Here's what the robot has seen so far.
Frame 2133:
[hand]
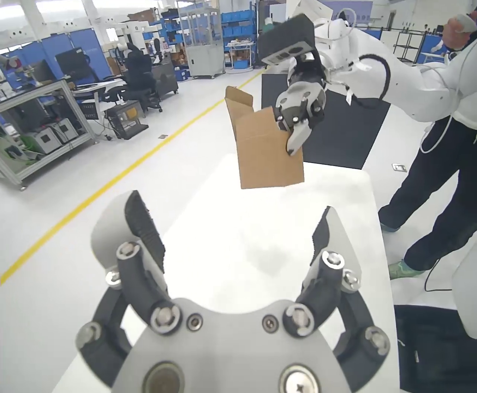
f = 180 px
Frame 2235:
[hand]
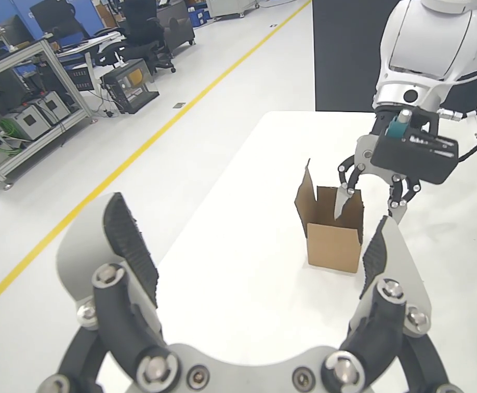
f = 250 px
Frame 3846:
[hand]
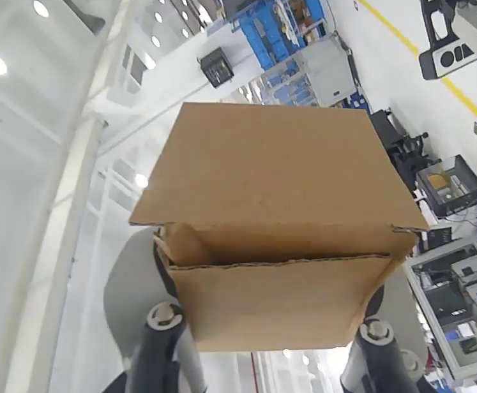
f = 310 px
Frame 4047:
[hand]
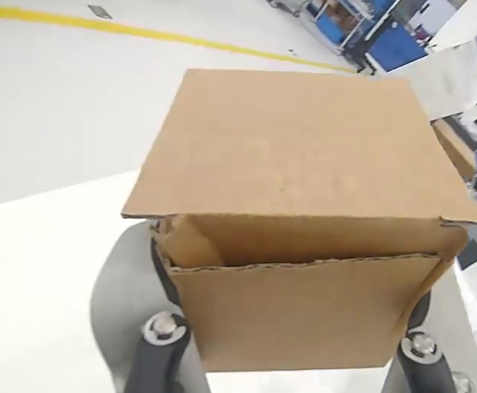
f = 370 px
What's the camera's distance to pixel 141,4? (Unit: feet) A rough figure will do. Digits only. 10
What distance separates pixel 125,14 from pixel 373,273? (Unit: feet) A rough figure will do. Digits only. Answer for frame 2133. 29
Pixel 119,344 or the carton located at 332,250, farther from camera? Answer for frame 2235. carton located at 332,250
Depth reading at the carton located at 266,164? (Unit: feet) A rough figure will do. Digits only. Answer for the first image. 1
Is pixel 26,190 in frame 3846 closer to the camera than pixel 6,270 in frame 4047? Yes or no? no
